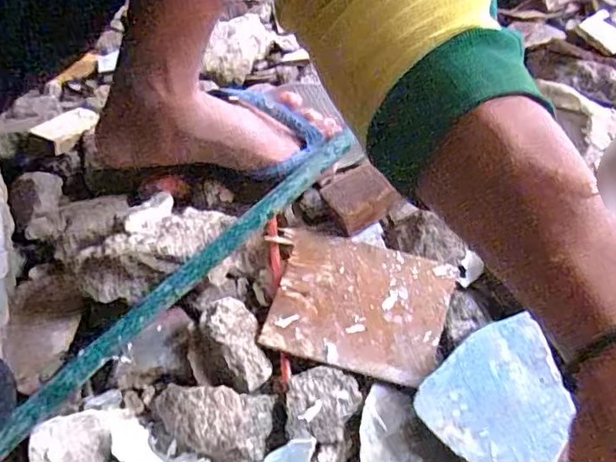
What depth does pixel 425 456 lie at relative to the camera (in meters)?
0.43

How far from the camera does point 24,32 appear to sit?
0.37 meters

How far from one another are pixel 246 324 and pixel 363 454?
0.477 ft

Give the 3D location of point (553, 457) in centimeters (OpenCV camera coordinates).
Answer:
(17.1, 15.8, 38.2)

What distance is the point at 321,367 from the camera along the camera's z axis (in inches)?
18.28

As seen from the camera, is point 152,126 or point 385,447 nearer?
point 385,447

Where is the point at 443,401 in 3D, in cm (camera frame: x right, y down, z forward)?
(10.3, 12.9, 41.9)

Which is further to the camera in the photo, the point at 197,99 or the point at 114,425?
the point at 197,99

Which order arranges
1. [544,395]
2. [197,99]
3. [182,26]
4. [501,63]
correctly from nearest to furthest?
[501,63] → [544,395] → [182,26] → [197,99]

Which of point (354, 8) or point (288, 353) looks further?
point (288, 353)

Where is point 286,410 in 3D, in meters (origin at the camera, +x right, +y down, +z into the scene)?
(-0.017, 0.147, 0.458)

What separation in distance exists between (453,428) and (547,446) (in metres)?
0.07

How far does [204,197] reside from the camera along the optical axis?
574 mm

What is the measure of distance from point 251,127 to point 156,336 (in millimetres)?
214

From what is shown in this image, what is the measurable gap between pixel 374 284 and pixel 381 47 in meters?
0.29

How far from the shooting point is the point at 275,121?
1.848ft

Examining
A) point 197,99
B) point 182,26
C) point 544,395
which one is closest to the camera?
point 544,395

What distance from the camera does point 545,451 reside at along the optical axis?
0.39 meters

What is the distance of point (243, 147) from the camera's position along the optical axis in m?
0.53

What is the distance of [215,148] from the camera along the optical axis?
1.712 ft

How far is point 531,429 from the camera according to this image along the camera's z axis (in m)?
0.40

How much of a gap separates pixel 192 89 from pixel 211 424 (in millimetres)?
284

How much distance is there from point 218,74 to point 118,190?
0.18 m
